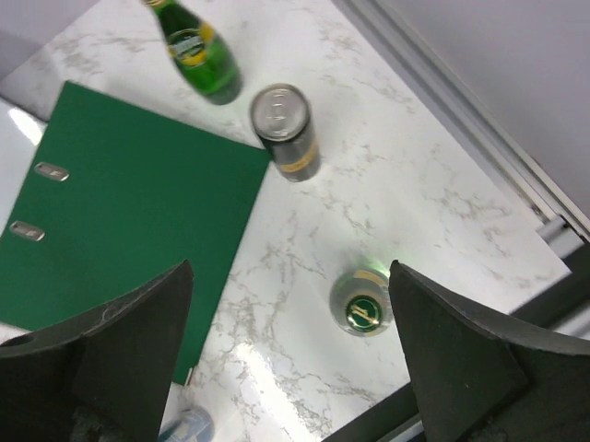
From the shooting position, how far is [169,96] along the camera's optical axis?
0.511 m

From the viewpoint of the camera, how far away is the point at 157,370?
0.111m

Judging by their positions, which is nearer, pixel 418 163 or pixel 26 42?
pixel 418 163

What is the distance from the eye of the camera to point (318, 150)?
41.5 cm

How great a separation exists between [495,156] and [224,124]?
348 millimetres

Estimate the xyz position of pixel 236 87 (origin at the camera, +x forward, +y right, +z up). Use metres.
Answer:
(0.472, -0.075, 0.177)

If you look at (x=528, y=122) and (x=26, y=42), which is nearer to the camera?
(x=528, y=122)

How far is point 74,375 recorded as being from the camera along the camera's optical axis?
70 millimetres

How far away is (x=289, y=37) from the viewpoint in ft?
1.609

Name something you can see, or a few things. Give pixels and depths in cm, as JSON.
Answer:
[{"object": "tall dark can", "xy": [288, 133], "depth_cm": 31.6}]

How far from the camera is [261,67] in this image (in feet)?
1.612

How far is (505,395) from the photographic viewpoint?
2.67 inches

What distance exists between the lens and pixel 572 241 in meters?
0.408

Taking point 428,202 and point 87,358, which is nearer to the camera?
point 87,358

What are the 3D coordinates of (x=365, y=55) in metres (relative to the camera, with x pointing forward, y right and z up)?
(0.467, 0.094, 0.217)

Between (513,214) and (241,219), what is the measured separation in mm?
322

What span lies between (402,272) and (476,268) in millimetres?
326

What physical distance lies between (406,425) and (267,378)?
0.166 meters
